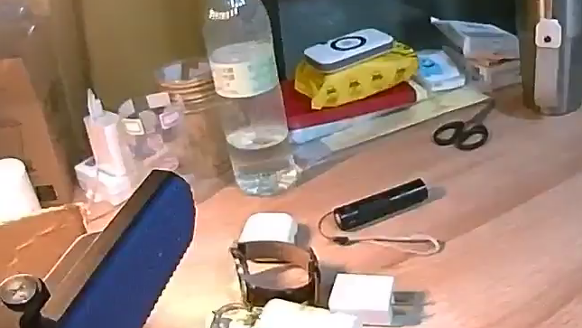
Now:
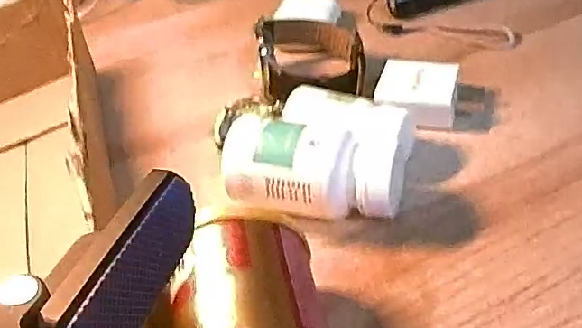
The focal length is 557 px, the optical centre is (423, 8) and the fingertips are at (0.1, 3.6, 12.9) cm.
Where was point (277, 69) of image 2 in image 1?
[252, 283]
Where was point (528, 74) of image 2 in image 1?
[449, 276]
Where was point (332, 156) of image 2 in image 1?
out of view
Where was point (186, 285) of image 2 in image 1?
out of view
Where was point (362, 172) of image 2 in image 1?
out of view
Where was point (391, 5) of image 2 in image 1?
[337, 220]
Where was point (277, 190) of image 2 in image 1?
out of view
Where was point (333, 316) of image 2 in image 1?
out of view
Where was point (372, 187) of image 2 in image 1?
out of view
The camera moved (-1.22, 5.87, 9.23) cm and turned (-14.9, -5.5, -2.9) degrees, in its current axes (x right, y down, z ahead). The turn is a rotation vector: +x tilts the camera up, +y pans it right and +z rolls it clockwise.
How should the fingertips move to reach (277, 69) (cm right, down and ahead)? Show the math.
In image 1: (252, 283)
Lens distortion: too large to triangulate
Depth by eye ≈ 29.8 cm
Right of the camera ≈ -8.1 cm
Down from the camera ≈ 3.3 cm
Offset = (right, down, depth) - fingertips = (-8.1, 3.3, 29.8) - (0.1, 3.6, 12.9) = (-8.2, -0.3, 16.9) cm
Between the fingers? no
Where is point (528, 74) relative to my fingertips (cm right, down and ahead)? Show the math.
In image 1: (449, 276)
Lens distortion: too large to triangulate
Depth by eye ≈ 32.9 cm
Right of the camera = (x - centre x) * depth / focal length = (528 - 423) * 32.9 / 557 = 6.2 cm
Down from the camera = (y - centre y) * depth / focal length = (74 - 8) * 32.9 / 557 = 3.9 cm
Offset = (right, down, depth) - fingertips = (6.2, 3.9, 32.9) - (0.1, 3.6, 12.9) = (6.1, 0.3, 20.0) cm
Between the fingers? no
